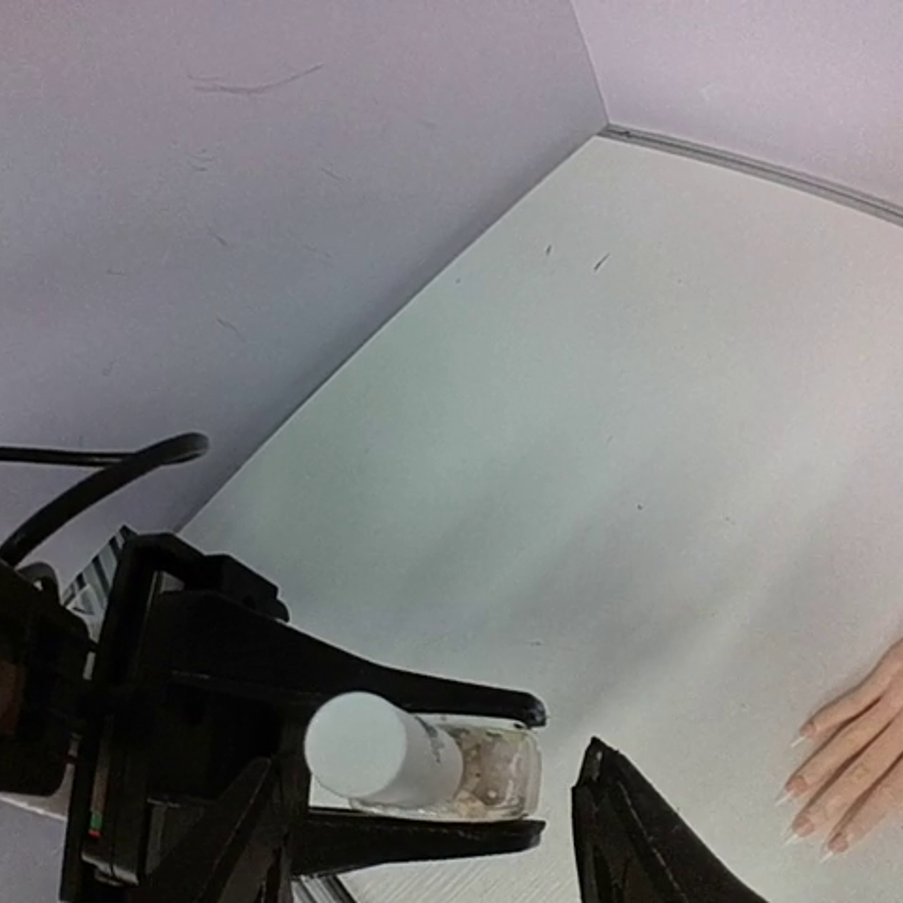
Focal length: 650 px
- Sideways distance, fingertips to the white cap at (371, 751)? [millimetres]
- Left: 13 mm
- Find the gripper-frame vertical offset from the pointing axis to the white cap at (371, 751). [millimetres]
- Up: 5 mm
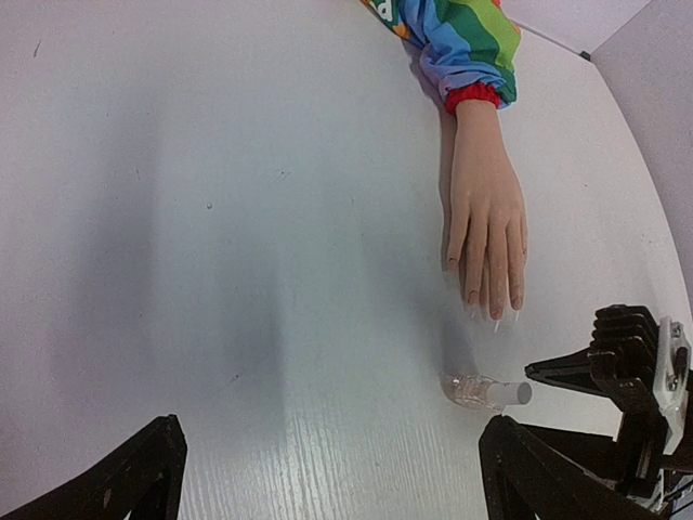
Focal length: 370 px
- Sideways distance, fingertips to the rainbow-striped sleeve at (468, 42)? [millimetres]
- Right: 134 mm
- Find the gripper-frame vertical offset from the pointing axis to the rainbow-striped sleeve at (468, 42). [millimetres]
- Up: 145 mm
